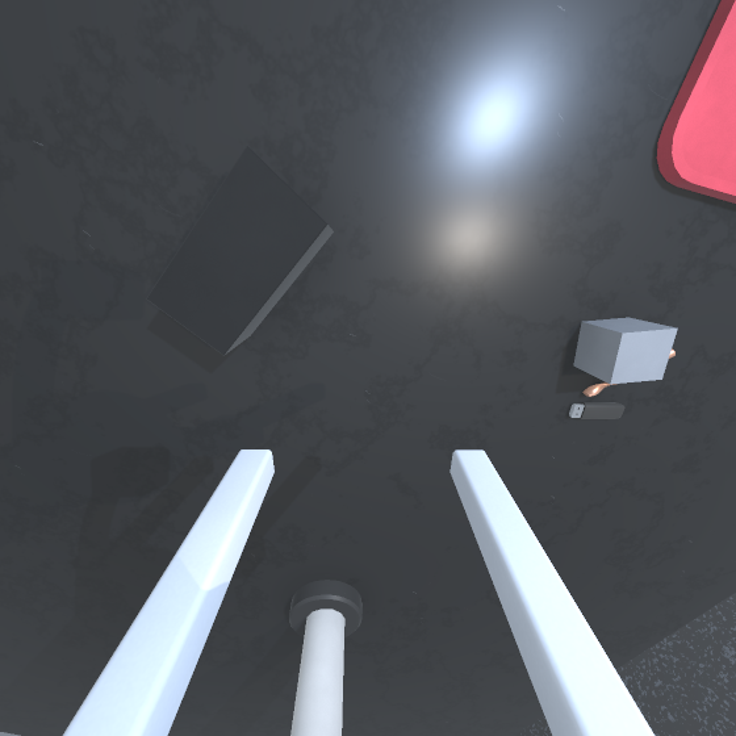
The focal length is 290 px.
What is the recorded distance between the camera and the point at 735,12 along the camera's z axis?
177mm

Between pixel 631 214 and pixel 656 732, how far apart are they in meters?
0.736

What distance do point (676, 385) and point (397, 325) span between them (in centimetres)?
28.0

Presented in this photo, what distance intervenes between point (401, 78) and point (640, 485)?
1.473 feet

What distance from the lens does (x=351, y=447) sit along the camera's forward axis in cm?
29.1

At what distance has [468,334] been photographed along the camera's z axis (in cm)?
25.4

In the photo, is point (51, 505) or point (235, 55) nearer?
point (235, 55)

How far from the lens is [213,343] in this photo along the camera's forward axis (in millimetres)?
192

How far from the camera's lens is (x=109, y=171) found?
20.1cm

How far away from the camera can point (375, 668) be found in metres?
0.432

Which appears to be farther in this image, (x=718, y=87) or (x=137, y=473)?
(x=137, y=473)

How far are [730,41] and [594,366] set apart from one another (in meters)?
0.221

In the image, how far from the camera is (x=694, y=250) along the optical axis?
0.236 m

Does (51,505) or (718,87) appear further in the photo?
(51,505)

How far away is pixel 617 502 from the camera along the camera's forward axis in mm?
332

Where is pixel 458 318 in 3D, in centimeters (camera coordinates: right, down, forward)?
(7.7, -4.2, 24.8)

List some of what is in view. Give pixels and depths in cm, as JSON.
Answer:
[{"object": "plug", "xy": [597, 410], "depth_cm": 27.8}, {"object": "cube", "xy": [624, 350], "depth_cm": 22.0}]

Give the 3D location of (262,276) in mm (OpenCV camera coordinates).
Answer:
(-65, -56, 179)
